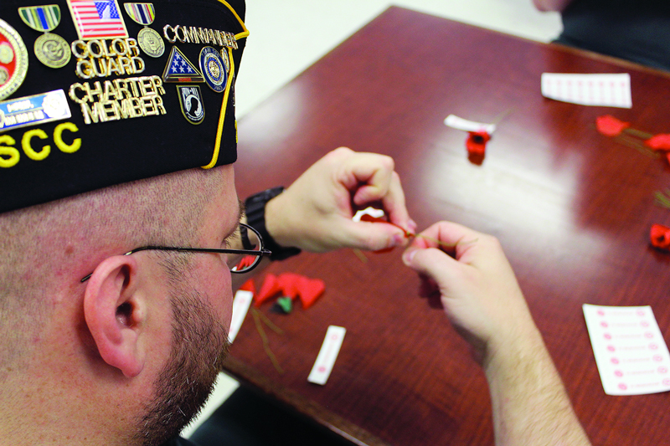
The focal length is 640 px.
The eyeglasses at pixel (x=232, y=255) lie at a distance from the black wristband at pixel (x=260, y=223) of about 57 mm.
The distance between the camera and the black wristband at pixel (x=260, y=223) comes out to 498 mm.
The distance from the camera to the eyeglasses at pixel (x=232, y=255) is 448 mm.
